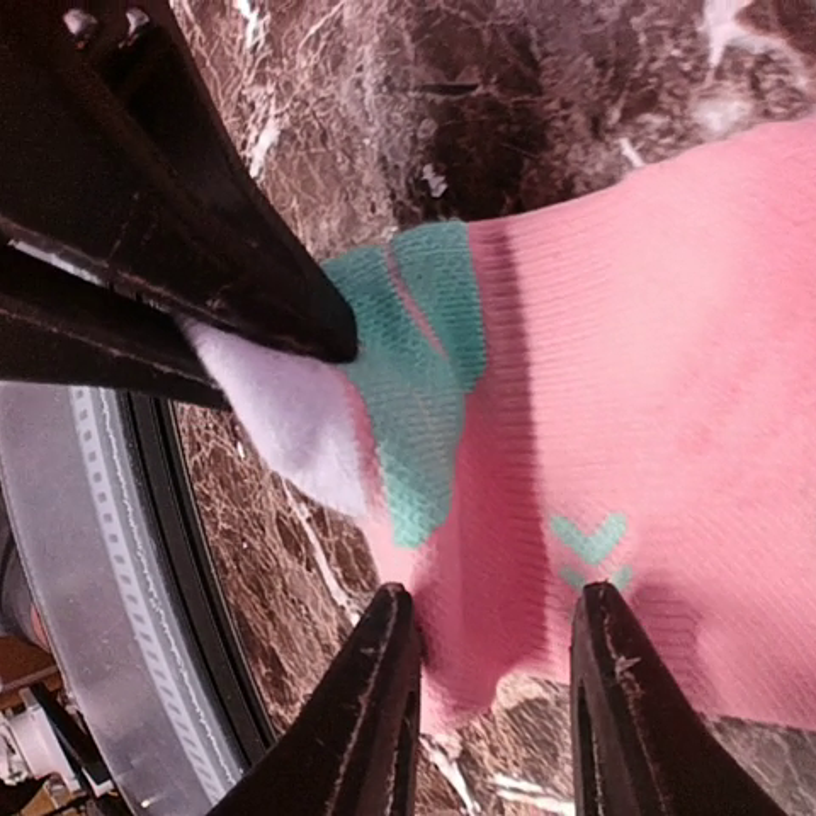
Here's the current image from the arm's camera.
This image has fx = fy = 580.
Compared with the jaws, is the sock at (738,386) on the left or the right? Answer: I'm going with right.
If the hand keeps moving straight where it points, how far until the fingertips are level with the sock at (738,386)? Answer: Roughly 16 mm.
